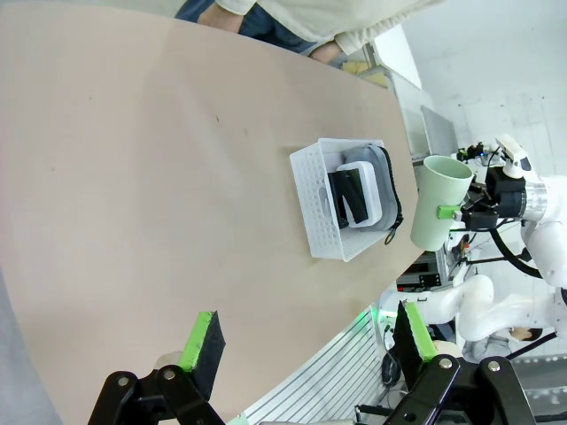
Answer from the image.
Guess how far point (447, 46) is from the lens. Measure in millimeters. Maybe 2319 mm.
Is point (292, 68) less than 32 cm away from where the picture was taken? Nope.
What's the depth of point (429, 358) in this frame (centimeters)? It's roughly 9.6 cm from the lens.
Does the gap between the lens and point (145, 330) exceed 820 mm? Nope.
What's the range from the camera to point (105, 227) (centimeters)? Its depth is about 31.1 cm.
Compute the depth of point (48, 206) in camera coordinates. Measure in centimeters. 26.2 cm.
